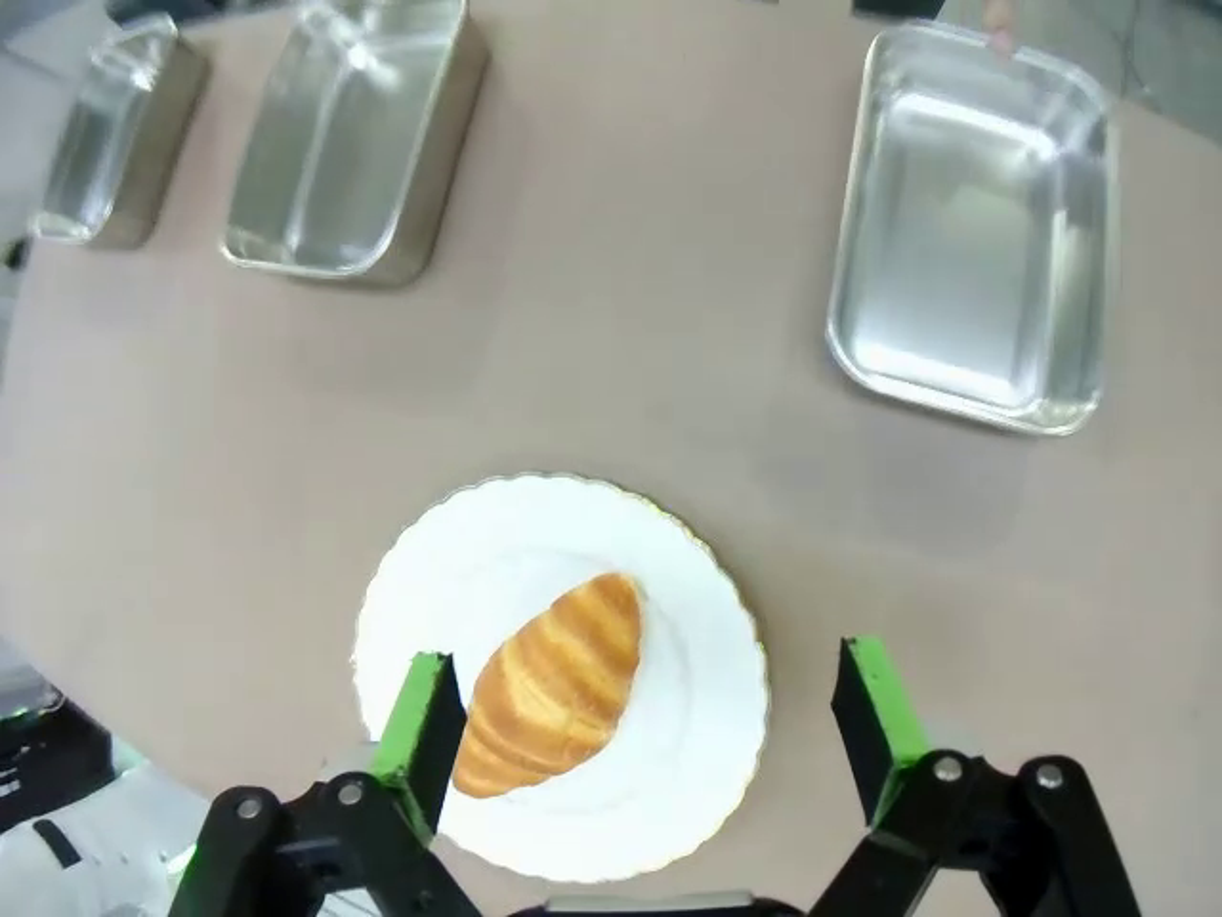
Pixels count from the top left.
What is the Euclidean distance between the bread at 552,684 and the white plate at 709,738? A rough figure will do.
Roughly 8 centimeters in a straight line.
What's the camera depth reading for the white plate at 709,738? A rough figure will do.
Its depth is about 32 centimeters.
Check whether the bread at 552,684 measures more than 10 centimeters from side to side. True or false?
False.
